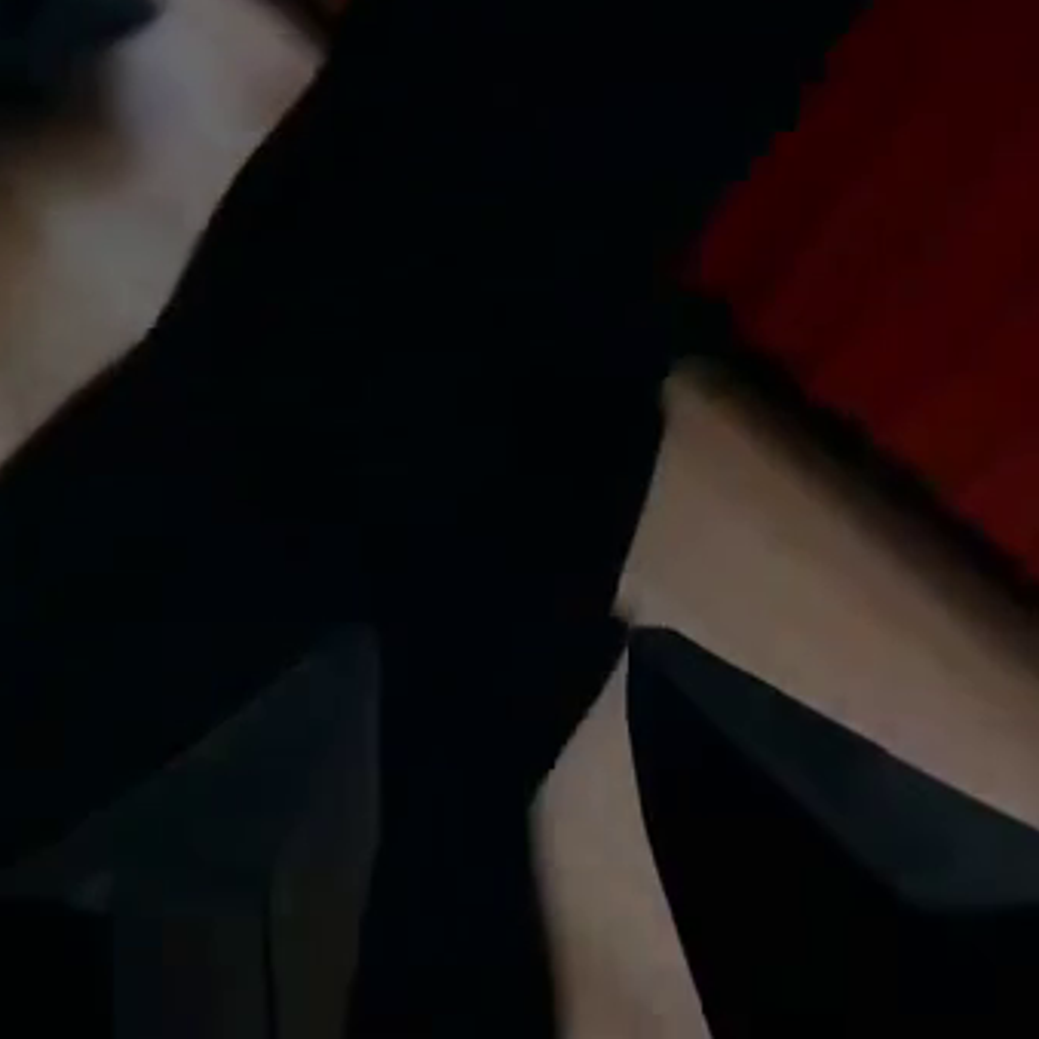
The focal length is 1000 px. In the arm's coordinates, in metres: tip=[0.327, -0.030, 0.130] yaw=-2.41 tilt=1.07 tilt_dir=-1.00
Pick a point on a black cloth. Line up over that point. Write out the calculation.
Black cloth: at (470, 396)
Spot straight below the gripper: (265, 979)
Offset right in the image ≈ 0.043 m
Offset up in the image ≈ 0.168 m
Image right, in the arm's axes = (cos(yaw), sin(yaw)) = (cos(-2.41), sin(-2.41)) = (-0.744, -0.668)
Image up, in the arm's axes = (-sin(yaw), cos(yaw)) = (0.668, -0.744)
Move = offset right · image right + offset up · image up = 0.043 · (-0.744, -0.668) + 0.168 · (0.668, -0.744) = (0.080, -0.154) m
Goal = tip + move = (0.327, -0.030) + (0.080, -0.154) = (0.407, -0.184) m
Distance to move = √(0.080² + (-0.154)²) = 0.174 m
Lined up before the move (within 0.02 m)? 0.174 ≥ 0.02, so no
